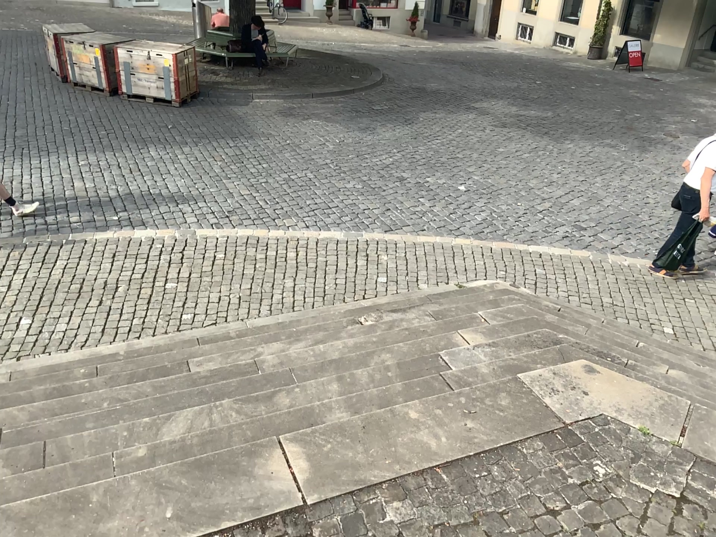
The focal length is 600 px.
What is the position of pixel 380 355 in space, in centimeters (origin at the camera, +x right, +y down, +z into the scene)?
(17, 50, 348)

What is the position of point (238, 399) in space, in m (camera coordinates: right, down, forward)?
(-0.57, 0.65, 2.96)

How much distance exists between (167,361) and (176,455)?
1.60m

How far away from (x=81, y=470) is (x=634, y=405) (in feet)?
7.69

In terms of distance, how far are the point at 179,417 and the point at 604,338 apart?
247 centimetres

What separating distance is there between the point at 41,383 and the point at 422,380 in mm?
2343

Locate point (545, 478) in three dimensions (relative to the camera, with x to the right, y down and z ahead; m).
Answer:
(0.74, 0.80, 2.29)

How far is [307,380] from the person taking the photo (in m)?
3.18

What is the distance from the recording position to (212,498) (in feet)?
6.87

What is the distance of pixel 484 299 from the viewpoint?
4734mm

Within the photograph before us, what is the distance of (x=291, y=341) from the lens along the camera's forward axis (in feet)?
13.5

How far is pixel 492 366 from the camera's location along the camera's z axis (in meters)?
2.98

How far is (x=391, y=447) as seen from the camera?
237 centimetres

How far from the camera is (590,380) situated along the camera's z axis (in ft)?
9.32

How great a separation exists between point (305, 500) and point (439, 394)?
0.89m

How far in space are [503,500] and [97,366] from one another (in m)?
2.82

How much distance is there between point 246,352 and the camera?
390 cm

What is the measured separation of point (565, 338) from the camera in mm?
3459
